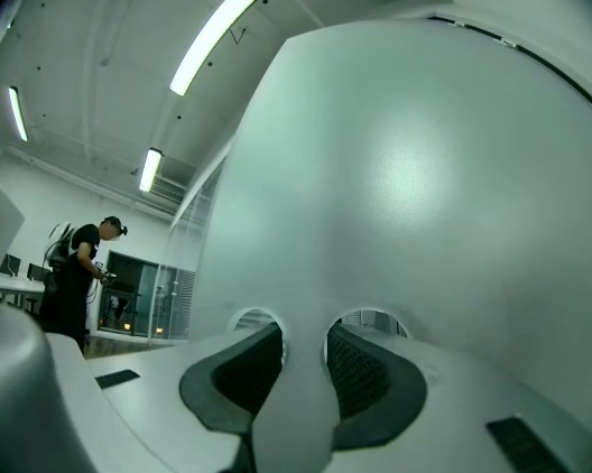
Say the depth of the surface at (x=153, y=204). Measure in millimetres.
approx. 3279 mm

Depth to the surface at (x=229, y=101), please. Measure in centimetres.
approx. 203.5 cm

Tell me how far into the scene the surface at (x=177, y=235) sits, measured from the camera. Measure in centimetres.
approx. 217.8 cm

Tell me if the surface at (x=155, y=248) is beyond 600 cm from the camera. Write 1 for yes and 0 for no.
0

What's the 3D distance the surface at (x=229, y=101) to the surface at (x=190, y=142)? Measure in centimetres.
approx. 114.2 cm

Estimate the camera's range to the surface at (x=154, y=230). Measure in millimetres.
approx. 3374 mm

